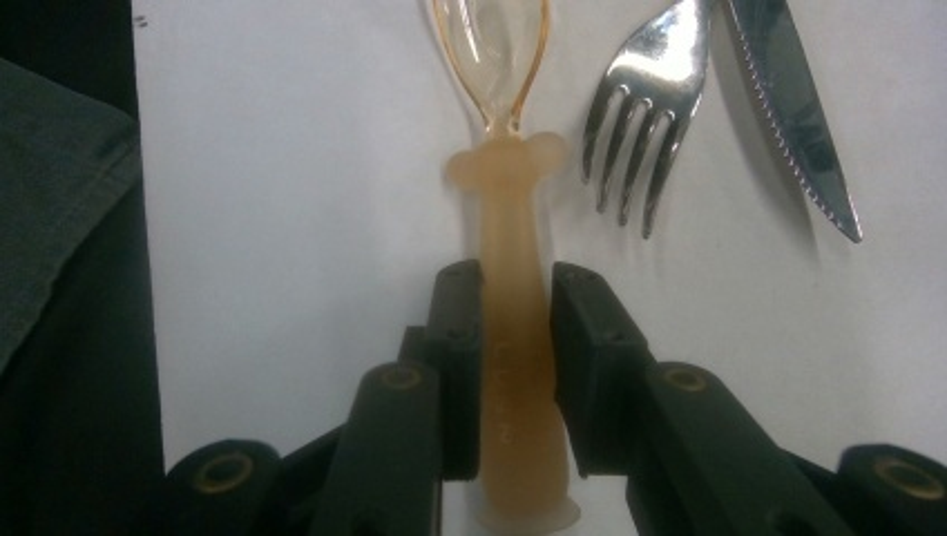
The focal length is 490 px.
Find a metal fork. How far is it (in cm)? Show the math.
Location: (655, 72)
Edges: (599, 90), (689, 123)
Apparent size = sqrt((689 - 599)**2 + (123 - 90)**2) = 96 px
Actual size ~ 2.4 cm
Distance from the camera = focal length * actual size / apparent size = 490 * 2.4 / 96 = 12.2 cm
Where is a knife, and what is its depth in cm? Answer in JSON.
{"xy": [773, 54], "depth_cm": 11.7}
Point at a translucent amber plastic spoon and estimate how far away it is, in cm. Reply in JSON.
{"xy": [492, 30], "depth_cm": 12.0}
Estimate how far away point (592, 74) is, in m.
0.121
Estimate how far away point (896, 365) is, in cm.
11.8
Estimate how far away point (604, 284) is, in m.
0.086
